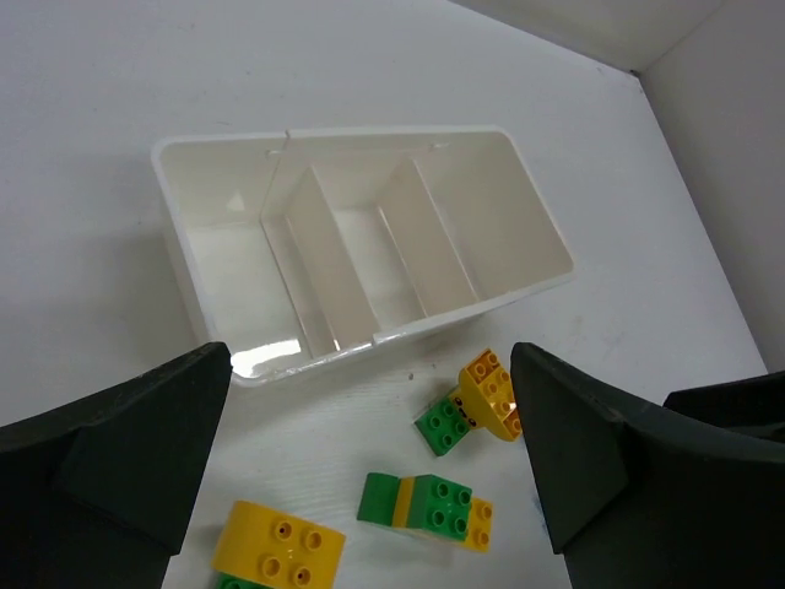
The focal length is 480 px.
Is the small green brick at (443, 428) skinnier than 7 cm? Format: JSON

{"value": true}

Which way across the photo must the small green brick at (443, 428) be dragged so that it reaches the yellow brick at (274, 549)? Answer right or left. Format: JSON

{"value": "left"}

Looking through the camera, how would the white tray at (323, 246) have to move, left/right, up/down and forward/back, to end up at the small green brick at (443, 428)? Give it in centimeters. A rough figure will do. Positive means right and down and forward. Format: JSON

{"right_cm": 9, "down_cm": 13, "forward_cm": 3}

Which is it in the photo: is the yellow brick at (274, 549) up or down from the white tray at (323, 246)? Format: JSON

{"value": "down"}

If the robot picked up the yellow brick at (274, 549) and carried it to the small green brick at (443, 428), would that object end up farther from the camera or closer to it than where it started? Format: JSON

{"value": "farther"}

